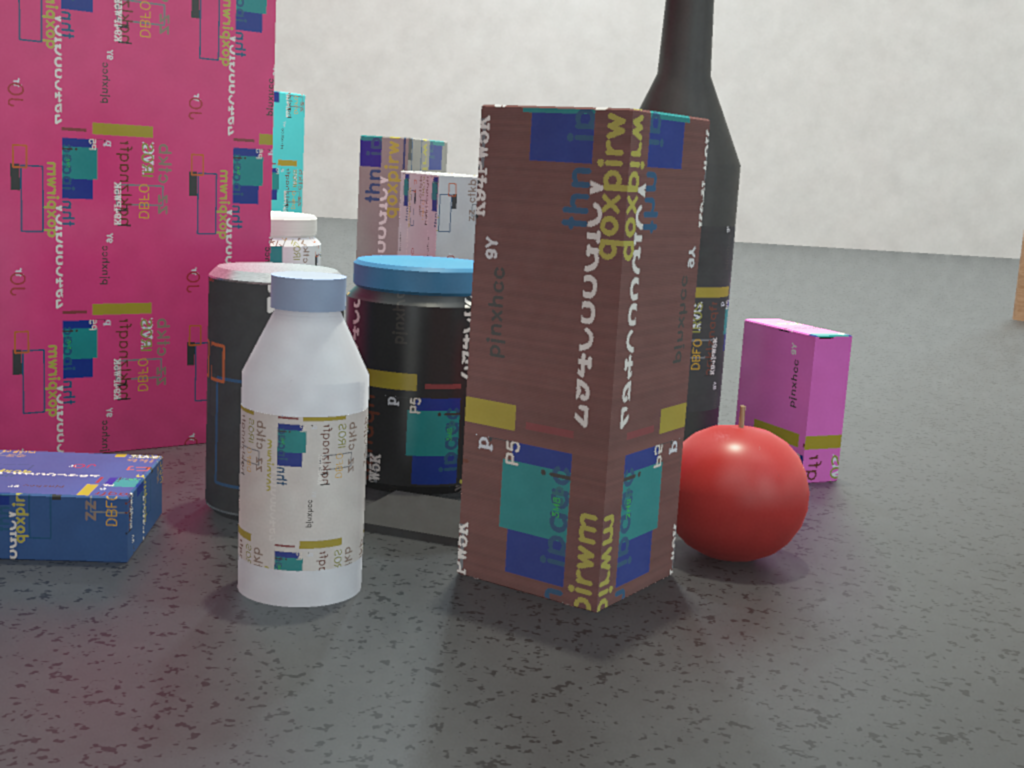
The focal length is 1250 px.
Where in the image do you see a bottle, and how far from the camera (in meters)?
(303, 449), 0.487 meters

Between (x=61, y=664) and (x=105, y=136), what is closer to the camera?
(x=61, y=664)

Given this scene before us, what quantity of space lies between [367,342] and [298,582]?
19.6 cm

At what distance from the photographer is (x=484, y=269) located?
1.716ft

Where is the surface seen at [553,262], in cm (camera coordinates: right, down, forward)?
(1.7, -4.9, 50.3)

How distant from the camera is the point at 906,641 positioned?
50.0 cm

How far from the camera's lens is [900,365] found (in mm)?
1271

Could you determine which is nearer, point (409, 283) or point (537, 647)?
point (537, 647)

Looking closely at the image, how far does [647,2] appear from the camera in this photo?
3417mm

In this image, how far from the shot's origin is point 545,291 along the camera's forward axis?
0.507 m

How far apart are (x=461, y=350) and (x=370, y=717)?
28.8cm

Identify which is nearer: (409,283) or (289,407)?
(289,407)

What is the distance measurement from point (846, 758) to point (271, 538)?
0.232m

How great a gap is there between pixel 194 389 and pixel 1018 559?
18.50 inches

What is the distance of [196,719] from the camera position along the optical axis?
396mm

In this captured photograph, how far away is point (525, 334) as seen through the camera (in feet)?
1.689

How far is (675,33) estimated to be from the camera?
2.384 ft

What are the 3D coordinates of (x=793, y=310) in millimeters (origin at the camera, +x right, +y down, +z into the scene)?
(395, -103, 1748)
